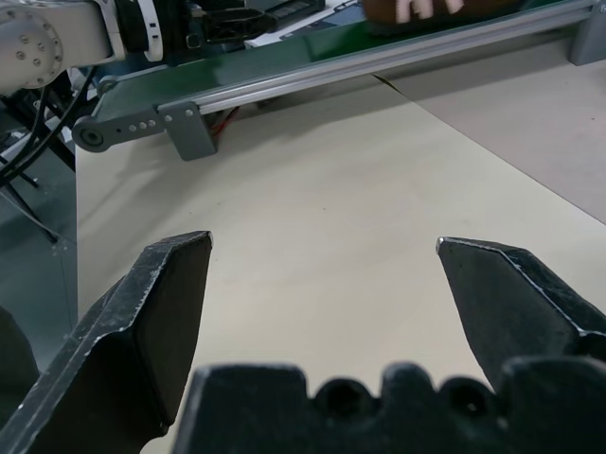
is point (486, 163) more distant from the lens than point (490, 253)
yes
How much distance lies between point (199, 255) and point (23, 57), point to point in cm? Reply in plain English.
Just about 31 cm.
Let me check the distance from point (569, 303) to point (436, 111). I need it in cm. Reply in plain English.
Around 38 cm.
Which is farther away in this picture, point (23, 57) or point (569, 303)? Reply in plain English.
Probably point (23, 57).
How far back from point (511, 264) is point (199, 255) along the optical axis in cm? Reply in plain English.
Something like 2 cm.
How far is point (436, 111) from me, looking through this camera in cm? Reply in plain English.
I'd say 40 cm.
